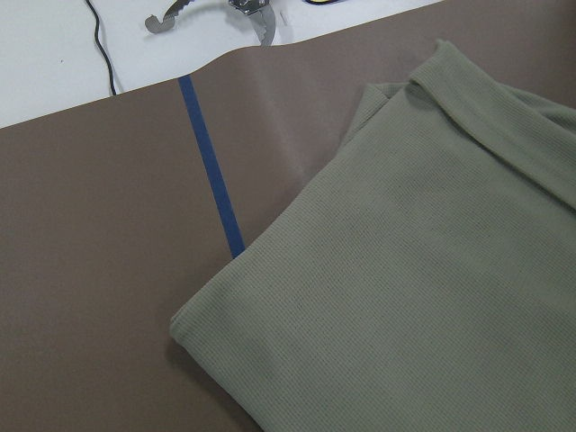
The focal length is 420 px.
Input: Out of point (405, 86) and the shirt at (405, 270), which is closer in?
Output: The shirt at (405, 270).
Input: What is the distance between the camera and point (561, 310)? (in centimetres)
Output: Around 26.0 cm.
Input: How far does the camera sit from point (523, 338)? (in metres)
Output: Around 0.254 m.
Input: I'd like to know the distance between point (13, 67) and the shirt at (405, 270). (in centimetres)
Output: Around 49.7 cm.
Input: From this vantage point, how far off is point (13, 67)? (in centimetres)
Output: Around 48.5 cm.
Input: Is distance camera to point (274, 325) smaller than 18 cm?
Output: Nope.
